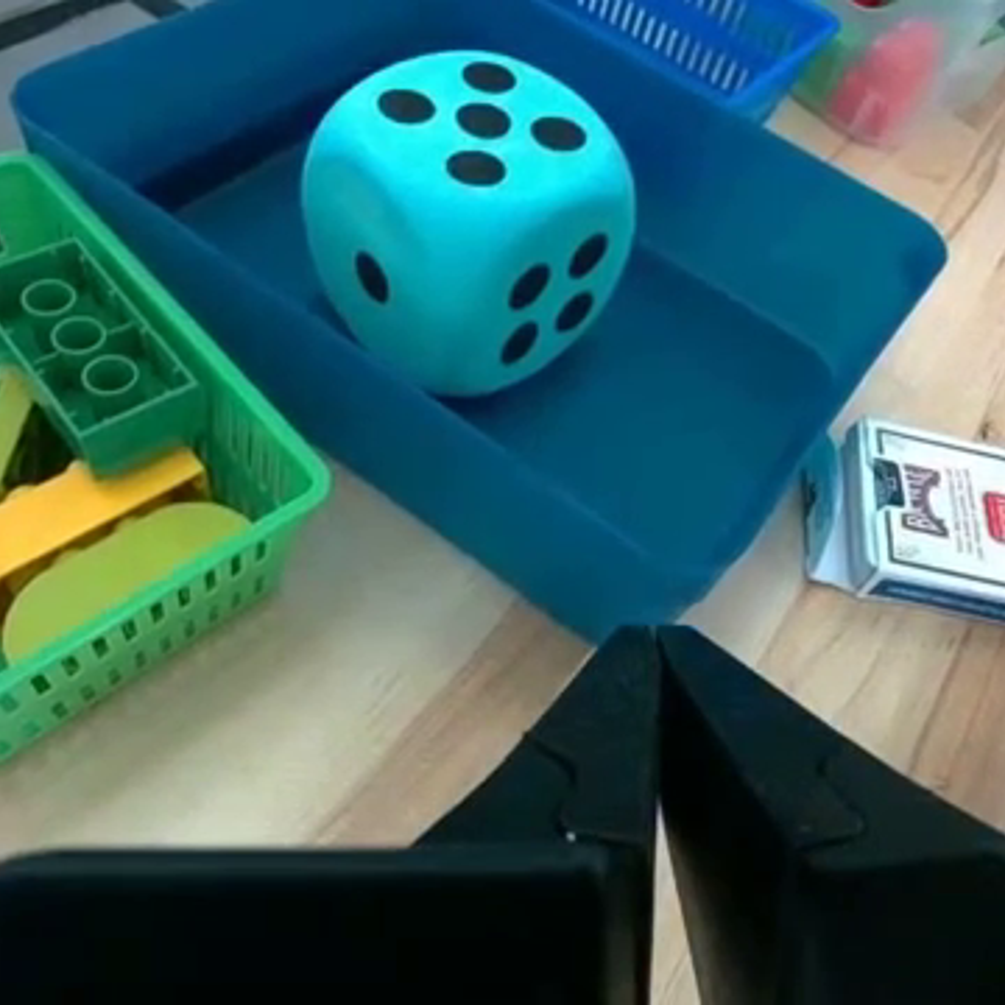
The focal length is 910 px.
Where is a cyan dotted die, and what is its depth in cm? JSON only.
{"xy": [467, 171], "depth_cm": 25.1}
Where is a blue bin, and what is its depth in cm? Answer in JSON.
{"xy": [604, 475], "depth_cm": 31.2}
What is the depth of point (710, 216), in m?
0.375
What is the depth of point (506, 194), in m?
0.251
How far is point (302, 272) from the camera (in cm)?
33.6
